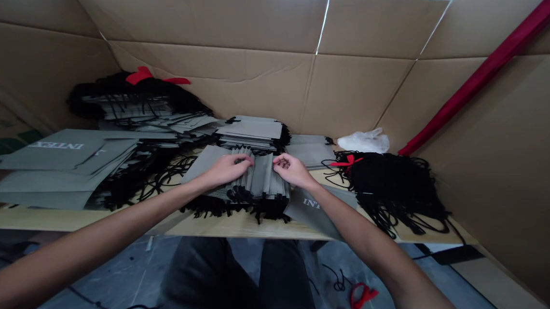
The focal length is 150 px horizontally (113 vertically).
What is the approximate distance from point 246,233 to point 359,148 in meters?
0.598

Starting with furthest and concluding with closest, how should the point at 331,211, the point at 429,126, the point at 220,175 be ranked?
the point at 429,126 → the point at 331,211 → the point at 220,175

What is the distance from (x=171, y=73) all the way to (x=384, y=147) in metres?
0.939

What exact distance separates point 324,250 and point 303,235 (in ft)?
2.554

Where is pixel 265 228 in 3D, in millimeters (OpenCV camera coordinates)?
(-21, 223, 352)

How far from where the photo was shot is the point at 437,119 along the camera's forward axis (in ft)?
1.329

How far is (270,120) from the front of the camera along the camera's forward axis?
0.622 m

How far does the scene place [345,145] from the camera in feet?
2.263

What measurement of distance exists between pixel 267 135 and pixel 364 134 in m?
0.434

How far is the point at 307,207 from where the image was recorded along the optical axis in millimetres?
389

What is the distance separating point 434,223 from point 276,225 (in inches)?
15.22

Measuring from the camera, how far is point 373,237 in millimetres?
286

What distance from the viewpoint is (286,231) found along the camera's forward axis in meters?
0.348

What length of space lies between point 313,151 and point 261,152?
0.225 meters

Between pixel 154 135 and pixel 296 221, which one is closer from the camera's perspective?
pixel 296 221

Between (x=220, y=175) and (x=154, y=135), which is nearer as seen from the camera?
(x=220, y=175)

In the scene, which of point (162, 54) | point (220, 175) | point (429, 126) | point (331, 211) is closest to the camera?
point (220, 175)

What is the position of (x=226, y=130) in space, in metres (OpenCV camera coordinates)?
(-0.154, -0.101, 0.487)

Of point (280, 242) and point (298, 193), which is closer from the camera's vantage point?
point (298, 193)

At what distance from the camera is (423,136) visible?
44.3 centimetres

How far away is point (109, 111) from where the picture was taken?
0.469 m

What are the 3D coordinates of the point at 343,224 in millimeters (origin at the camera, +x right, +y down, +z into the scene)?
(142, 192, 315)

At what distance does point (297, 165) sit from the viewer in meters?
0.383
